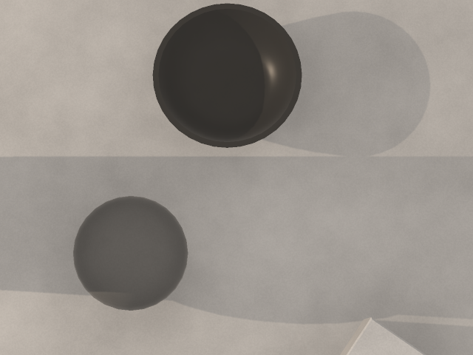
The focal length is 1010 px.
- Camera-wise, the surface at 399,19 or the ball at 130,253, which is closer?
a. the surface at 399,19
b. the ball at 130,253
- b.
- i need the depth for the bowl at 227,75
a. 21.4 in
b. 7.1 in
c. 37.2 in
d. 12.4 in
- a.
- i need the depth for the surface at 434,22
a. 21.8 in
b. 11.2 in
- a.
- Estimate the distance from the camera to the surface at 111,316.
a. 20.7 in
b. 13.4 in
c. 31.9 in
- a.
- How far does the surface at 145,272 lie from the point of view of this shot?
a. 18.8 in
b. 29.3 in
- a.
